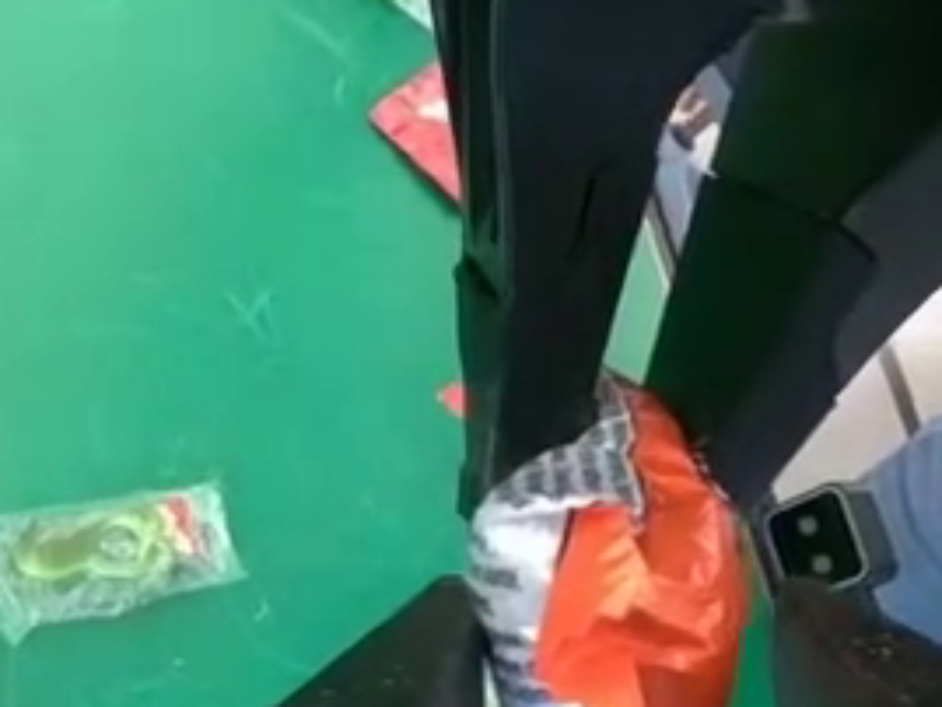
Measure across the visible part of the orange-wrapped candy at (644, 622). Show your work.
Actual size ≈ 2.2 cm
Endpoints: (475, 592), (740, 639)
Size in pixels = √((740 - 475)² + (639 - 592)²) = 269 px
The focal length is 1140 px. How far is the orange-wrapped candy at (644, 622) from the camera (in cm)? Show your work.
Distance from the camera = focal length · actual size / size in pixels = 1140 · 2.2 / 269 = 9.3 cm
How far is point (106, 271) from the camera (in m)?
0.370
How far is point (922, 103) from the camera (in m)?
0.109
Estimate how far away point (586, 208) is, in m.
0.106
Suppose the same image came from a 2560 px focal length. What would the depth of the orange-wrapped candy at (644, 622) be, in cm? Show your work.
Distance from the camera = focal length · actual size / size in pixels = 2560 · 2.2 / 269 = 20.9 cm
